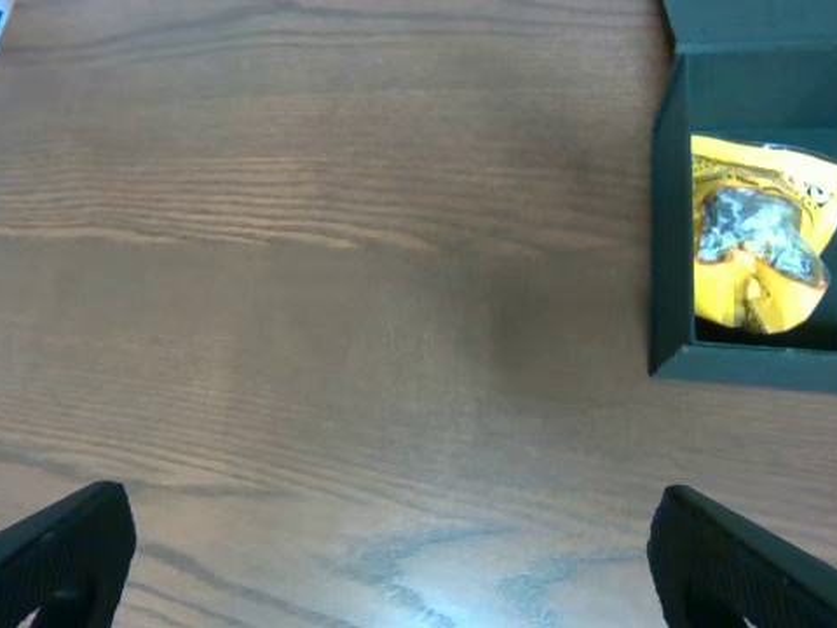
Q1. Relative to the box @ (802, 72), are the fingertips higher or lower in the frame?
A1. lower

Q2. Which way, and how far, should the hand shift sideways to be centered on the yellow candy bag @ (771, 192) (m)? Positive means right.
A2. 0.222

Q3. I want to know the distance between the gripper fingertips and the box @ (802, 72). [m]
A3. 0.381

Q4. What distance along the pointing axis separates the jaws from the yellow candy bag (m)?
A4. 0.252

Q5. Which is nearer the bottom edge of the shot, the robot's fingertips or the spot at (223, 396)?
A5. the robot's fingertips

